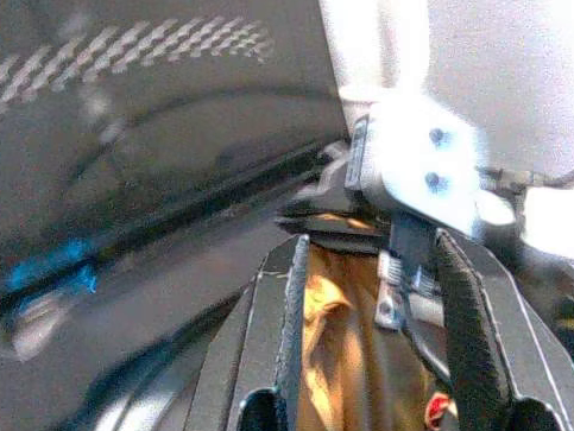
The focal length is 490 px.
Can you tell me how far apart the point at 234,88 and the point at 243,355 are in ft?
1.210

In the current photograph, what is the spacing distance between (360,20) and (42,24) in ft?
1.493

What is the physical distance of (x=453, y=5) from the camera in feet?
2.321

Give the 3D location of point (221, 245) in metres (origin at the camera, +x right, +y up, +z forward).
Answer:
(-0.054, -0.024, 0.412)

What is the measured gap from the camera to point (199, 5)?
1.234 ft

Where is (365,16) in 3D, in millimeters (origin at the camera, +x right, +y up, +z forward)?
(110, 280, 658)

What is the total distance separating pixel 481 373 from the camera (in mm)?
76

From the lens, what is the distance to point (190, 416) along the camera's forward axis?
0.070m

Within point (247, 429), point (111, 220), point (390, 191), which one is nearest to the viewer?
point (247, 429)

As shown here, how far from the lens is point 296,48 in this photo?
0.440 metres

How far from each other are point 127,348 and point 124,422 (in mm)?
65

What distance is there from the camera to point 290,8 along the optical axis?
16.67 inches

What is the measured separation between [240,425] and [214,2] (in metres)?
0.378

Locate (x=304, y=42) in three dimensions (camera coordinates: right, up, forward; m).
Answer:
(0.017, 0.162, 0.442)

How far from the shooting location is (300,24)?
433 millimetres

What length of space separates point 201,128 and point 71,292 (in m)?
0.162

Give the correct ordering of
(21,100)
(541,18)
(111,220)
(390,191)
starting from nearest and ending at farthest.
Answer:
(390,191) → (21,100) → (111,220) → (541,18)

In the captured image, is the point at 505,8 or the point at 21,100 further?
the point at 505,8

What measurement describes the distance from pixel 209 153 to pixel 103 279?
0.134 meters

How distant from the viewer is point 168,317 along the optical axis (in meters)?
0.406

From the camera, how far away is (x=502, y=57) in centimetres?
68.4

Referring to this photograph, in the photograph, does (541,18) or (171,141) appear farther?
(541,18)

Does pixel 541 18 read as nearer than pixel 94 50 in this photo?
No
